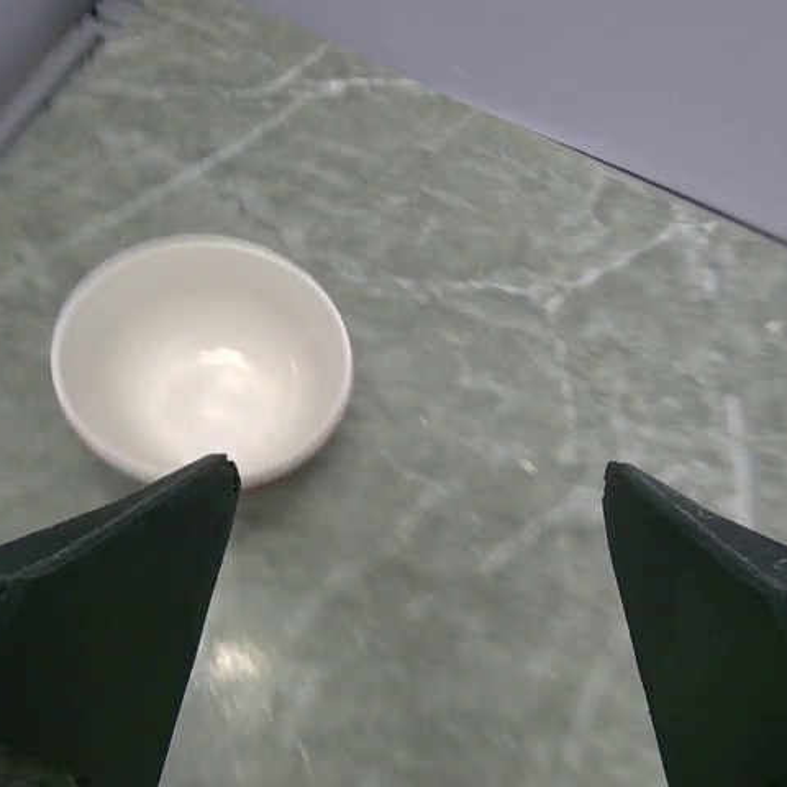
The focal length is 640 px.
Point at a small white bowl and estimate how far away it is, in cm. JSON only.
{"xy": [200, 361], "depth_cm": 31.0}
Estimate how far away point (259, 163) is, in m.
0.395
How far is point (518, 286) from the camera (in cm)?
41.9
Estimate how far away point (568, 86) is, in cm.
46.6
